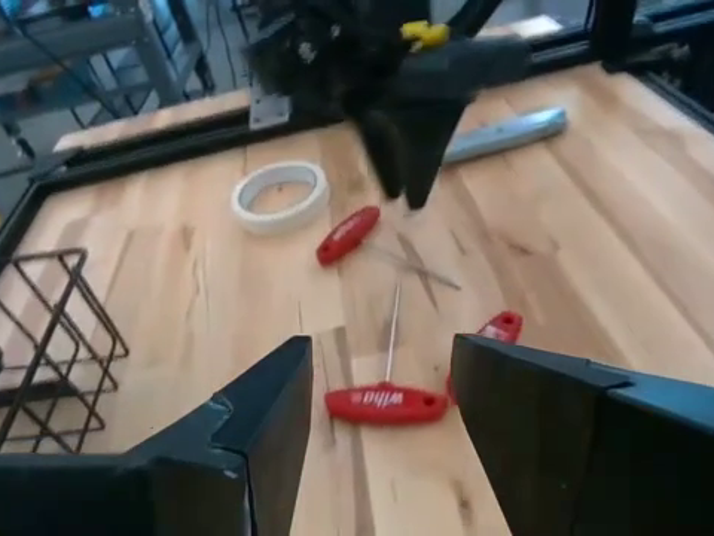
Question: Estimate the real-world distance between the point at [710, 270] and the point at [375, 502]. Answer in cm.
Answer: 28.4 cm

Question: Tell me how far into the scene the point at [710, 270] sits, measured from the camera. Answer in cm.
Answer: 34.5 cm

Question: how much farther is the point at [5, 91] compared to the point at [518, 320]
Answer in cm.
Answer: 184.0 cm

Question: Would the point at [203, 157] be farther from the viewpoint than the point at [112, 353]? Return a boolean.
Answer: True

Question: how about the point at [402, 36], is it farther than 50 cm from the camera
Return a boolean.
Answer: False

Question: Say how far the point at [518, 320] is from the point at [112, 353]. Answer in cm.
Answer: 31.1 cm

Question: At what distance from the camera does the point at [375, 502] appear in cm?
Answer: 27.2 cm

